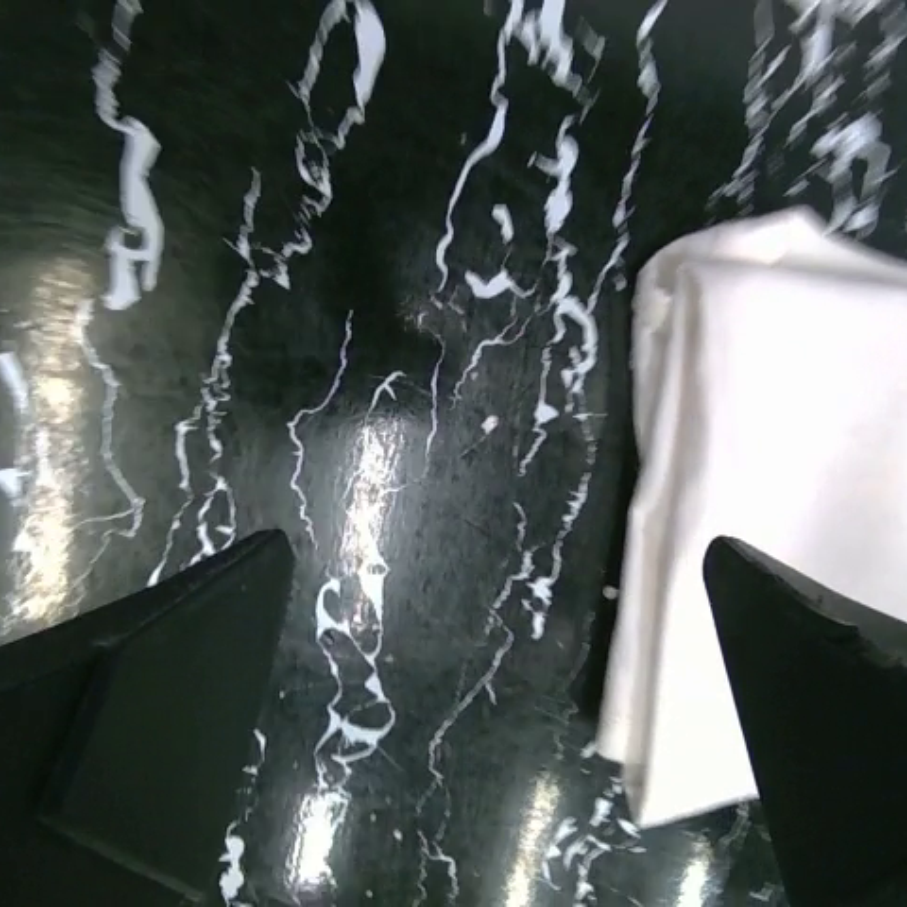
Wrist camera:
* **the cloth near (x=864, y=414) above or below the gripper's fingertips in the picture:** Above.
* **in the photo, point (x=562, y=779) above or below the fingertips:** Below.
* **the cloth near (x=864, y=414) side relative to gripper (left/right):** Right.
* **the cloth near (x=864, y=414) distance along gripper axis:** 4.4 inches.
